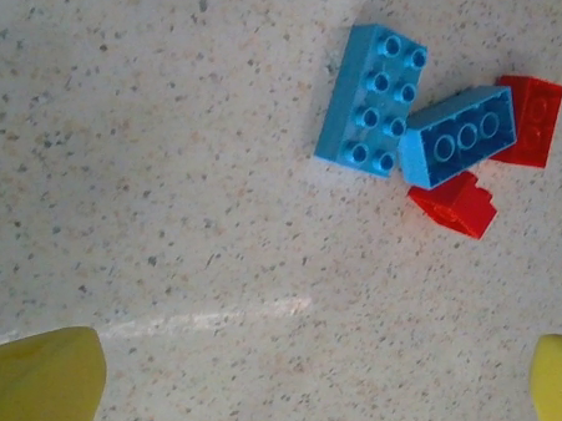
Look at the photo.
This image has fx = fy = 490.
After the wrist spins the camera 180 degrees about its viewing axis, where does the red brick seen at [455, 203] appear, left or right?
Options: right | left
left
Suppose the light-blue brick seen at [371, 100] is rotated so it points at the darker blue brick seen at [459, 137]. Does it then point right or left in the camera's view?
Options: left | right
right
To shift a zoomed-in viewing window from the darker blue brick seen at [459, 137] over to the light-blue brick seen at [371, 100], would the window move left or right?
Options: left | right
left
